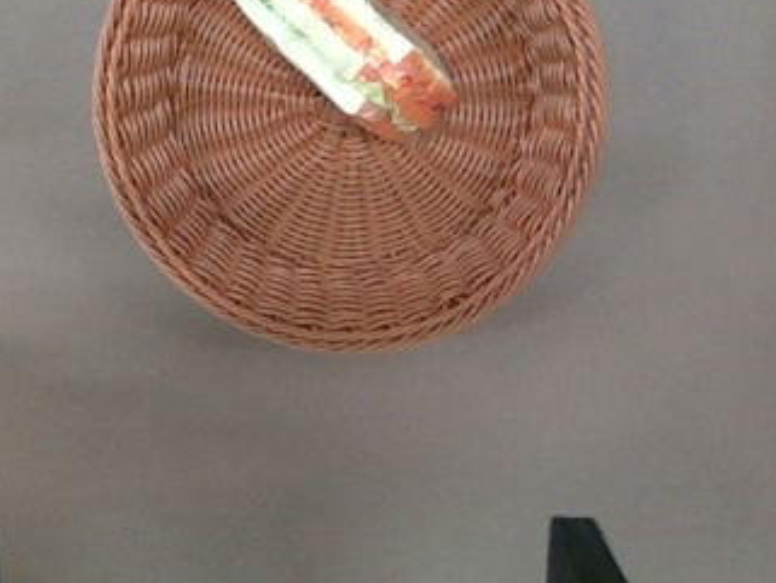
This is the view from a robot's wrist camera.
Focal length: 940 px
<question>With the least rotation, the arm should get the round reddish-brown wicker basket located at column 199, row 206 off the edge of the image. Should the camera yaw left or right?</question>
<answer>Right.</answer>
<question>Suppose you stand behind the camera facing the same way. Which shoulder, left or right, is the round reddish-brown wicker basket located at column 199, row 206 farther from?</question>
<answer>Right.</answer>
